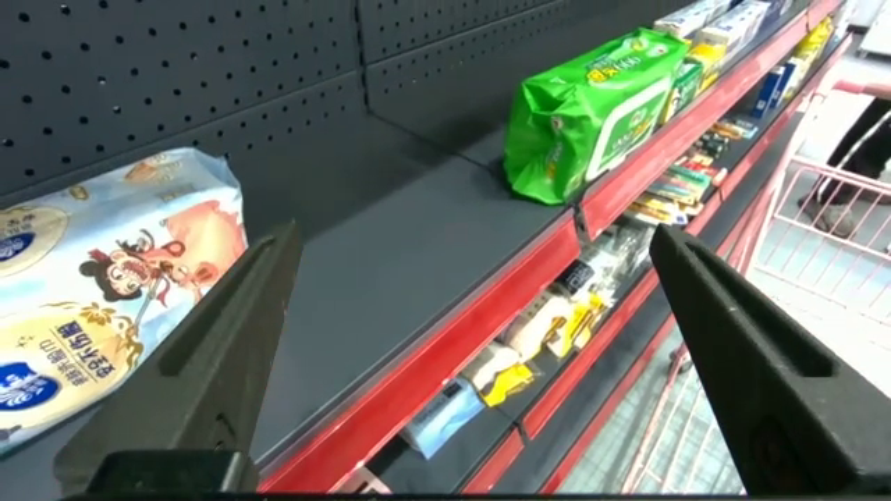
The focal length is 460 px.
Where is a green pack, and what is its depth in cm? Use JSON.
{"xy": [589, 105], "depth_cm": 36.4}
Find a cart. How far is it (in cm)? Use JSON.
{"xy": [822, 272], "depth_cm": 161.1}
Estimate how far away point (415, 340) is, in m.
0.315
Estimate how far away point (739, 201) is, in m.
1.600
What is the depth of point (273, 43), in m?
0.463
